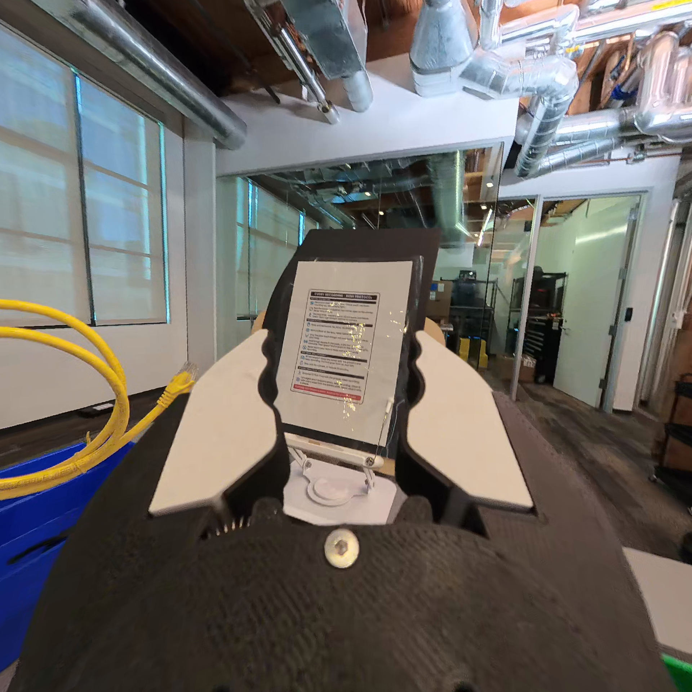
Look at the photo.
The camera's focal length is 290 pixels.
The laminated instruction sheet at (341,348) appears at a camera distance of 47 cm.
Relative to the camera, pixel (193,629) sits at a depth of 4 cm.
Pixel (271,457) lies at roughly 7 cm from the camera.
